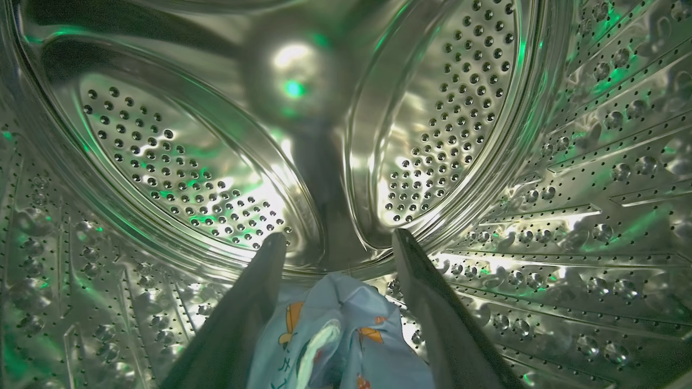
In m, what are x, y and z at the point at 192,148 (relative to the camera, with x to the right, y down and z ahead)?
(-0.177, -0.053, 0.308)

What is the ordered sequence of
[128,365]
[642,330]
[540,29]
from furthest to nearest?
[540,29] → [128,365] → [642,330]

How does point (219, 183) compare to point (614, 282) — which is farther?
point (219, 183)

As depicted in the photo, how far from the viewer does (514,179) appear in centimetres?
31.5

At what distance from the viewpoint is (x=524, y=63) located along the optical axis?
29.1cm

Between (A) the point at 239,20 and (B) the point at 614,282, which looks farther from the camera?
(A) the point at 239,20

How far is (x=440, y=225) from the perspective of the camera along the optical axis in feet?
1.223

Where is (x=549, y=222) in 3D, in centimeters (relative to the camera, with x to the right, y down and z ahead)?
(19.4, 2.7, 25.6)

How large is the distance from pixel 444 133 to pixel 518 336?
219 mm

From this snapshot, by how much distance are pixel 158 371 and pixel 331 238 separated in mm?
218

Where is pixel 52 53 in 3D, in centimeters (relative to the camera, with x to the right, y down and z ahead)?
(-27.4, -13.1, 23.3)

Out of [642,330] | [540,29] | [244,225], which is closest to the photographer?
[642,330]

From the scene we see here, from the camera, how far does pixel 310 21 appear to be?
238 millimetres

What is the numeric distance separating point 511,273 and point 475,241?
2.46 inches

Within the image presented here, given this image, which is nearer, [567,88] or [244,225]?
[567,88]

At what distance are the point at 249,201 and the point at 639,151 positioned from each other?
1.261 feet

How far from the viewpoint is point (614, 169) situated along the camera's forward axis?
0.695ft

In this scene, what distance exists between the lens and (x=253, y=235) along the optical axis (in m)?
0.378

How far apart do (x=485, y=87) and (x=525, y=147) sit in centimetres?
8.2

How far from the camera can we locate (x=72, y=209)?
10.56 inches

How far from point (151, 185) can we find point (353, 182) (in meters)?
0.245

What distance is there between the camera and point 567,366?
0.195 m

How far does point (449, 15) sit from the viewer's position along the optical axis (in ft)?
0.868
